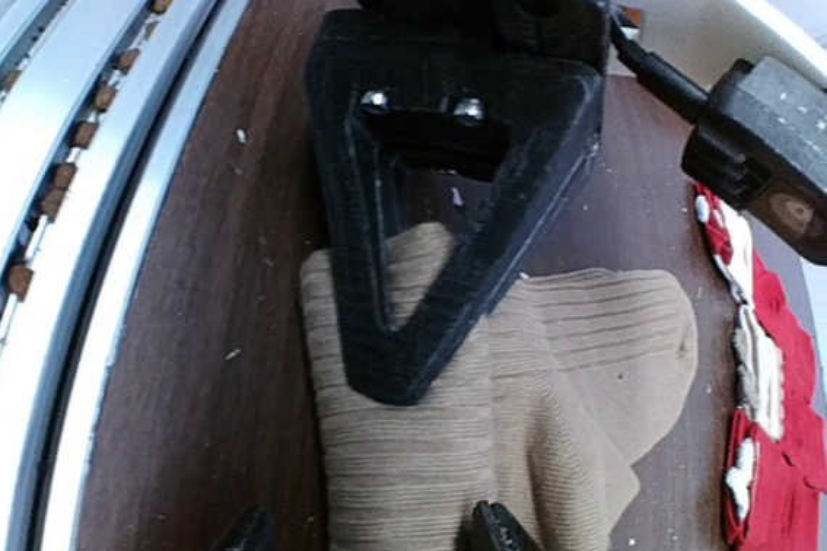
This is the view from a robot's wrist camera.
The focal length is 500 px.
Prompt: Using clock directions with 12 straight ahead, is the metal rail seen at <69, 210> nearer 3 o'clock or 9 o'clock for someone in front of the camera facing it?
1: 3 o'clock 2: 9 o'clock
Response: 1: 3 o'clock

Prompt: With left and right reversed by mistake, which of the metal rail seen at <69, 210> or the socks seen at <477, 443> would be picked as 'the one on the left'?
1: the metal rail 2: the socks
Response: 2: the socks

